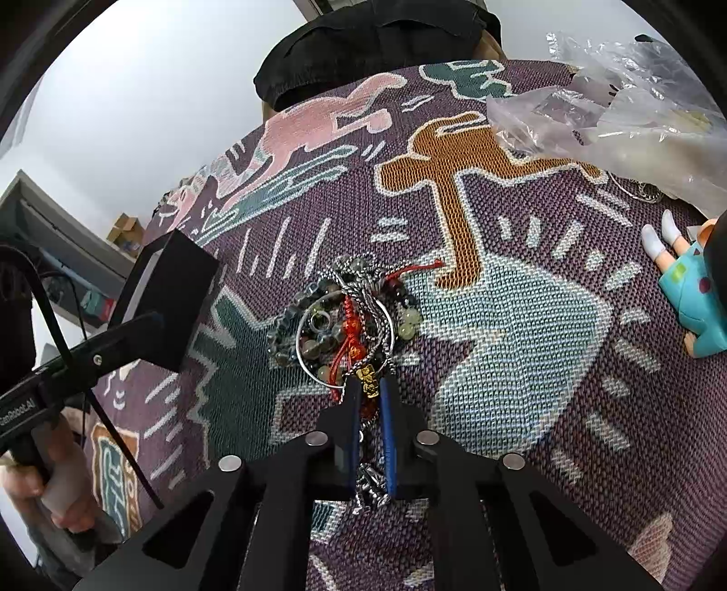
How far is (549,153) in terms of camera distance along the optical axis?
0.409 feet

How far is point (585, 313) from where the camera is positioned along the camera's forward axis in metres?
0.104

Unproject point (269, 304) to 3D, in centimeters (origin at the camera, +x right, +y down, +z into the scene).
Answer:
(-6.9, -0.6, 18.8)

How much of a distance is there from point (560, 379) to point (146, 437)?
0.329 metres

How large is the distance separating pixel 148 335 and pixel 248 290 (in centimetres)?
10.4

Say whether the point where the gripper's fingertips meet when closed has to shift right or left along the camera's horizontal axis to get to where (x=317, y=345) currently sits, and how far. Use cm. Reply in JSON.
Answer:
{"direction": "left", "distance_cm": 2.7}

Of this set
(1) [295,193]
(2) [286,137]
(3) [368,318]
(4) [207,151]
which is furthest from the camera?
(4) [207,151]

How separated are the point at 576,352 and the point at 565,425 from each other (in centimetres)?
3.3

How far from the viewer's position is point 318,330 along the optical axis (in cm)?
15.2

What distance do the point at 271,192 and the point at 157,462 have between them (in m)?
0.291

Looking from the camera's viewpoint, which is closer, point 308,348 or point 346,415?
point 346,415

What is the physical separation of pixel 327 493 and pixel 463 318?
9.7 centimetres

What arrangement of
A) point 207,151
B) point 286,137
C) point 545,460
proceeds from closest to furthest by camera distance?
point 545,460 < point 286,137 < point 207,151

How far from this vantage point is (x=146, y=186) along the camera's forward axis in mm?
1481

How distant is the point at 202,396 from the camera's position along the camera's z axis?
178 millimetres

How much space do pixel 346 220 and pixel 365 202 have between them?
0.020 meters

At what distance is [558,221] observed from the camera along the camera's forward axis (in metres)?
0.128

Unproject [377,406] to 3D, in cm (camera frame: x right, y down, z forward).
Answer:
(0.5, 4.2, 12.1)

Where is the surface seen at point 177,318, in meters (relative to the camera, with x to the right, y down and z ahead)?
(-0.166, 0.005, 0.204)

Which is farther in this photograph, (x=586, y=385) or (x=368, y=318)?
(x=368, y=318)

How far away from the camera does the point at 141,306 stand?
17.1 cm

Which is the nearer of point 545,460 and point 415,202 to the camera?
point 545,460

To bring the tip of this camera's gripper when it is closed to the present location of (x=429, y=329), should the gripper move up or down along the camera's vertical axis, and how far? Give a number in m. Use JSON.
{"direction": "up", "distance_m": 0.028}

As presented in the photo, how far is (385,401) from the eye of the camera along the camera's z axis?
10.2 centimetres

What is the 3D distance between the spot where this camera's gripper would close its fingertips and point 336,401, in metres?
0.020

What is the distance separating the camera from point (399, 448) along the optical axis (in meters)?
0.077

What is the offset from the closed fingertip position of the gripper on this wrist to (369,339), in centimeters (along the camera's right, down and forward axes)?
(0.0, -2.4, 0.5)
